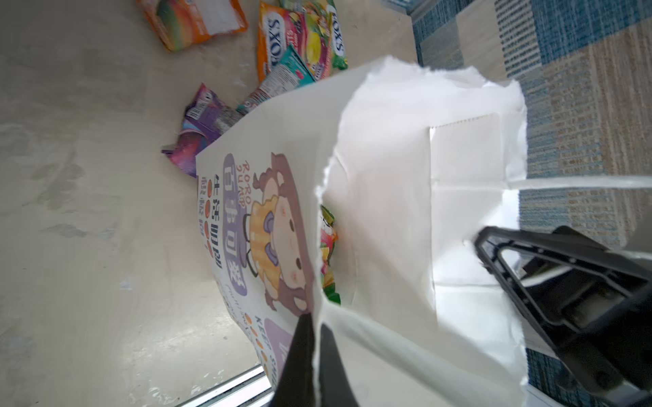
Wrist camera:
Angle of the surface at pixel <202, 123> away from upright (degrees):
90 degrees
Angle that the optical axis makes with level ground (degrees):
58 degrees
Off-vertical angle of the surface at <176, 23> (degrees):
70 degrees
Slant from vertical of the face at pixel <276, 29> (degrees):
67 degrees
